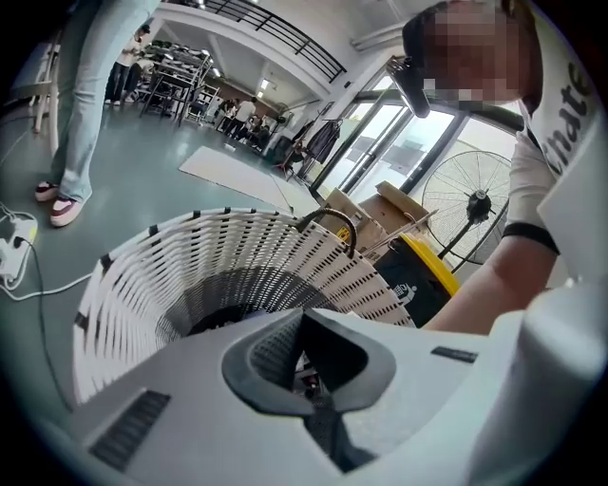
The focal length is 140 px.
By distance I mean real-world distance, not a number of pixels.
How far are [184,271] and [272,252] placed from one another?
0.542 ft

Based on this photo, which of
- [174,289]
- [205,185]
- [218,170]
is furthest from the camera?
[218,170]

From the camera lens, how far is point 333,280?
331mm

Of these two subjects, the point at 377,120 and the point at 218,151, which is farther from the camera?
the point at 377,120

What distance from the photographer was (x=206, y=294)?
0.763 ft

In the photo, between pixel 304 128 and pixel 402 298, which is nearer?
pixel 402 298

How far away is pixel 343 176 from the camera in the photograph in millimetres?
2355

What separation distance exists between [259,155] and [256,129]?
7.057ft

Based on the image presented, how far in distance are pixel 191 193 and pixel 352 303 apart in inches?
39.49

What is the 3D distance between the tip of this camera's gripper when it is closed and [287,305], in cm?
31.5

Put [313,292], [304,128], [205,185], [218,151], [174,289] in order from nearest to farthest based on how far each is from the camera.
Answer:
[174,289], [313,292], [205,185], [218,151], [304,128]

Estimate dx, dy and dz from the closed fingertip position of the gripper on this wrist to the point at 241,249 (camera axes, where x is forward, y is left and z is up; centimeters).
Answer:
(11.9, 10.7, 3.8)

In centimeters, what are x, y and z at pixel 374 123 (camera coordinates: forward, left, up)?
(201.9, -131.7, 210.4)

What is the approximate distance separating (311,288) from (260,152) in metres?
4.350

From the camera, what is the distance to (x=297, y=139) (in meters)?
2.617

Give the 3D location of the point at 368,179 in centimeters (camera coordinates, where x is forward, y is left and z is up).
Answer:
(195.7, -99.2, 90.4)

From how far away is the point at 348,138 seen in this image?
93.94 inches

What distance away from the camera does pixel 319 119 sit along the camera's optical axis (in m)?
2.400

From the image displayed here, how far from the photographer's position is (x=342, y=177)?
2369mm

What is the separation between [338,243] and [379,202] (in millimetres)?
1140

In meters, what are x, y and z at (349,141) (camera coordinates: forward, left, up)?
(2.372, -0.903, 1.880)

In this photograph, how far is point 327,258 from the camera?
1.037ft

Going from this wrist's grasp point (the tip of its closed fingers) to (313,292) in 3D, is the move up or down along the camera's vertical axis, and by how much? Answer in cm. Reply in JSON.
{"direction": "down", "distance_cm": 8.5}

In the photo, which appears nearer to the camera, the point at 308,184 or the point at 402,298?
the point at 402,298

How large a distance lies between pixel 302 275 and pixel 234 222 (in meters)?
0.224

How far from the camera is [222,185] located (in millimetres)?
1030

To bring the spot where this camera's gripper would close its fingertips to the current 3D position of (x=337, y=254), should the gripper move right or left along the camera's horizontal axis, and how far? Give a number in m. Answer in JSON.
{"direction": "right", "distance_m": 0.070}
